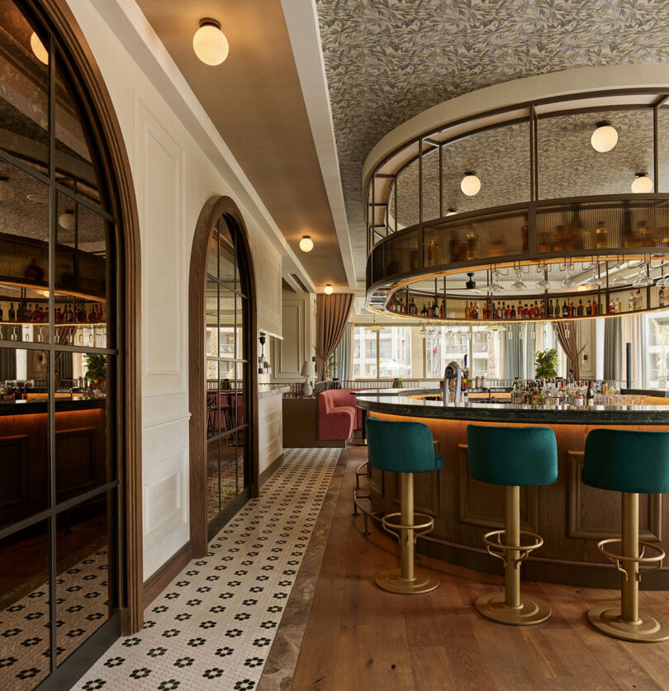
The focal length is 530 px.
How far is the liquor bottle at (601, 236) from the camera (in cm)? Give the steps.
Edges: (599, 221), (601, 248)
Actual size ≈ 18.3 cm
Size in pixels = √((601 - 599)² + (248 - 221)²) = 27 px
Depth = focal length × actual size / size in pixels = 530 × 18.3 / 27 = 359.2 cm
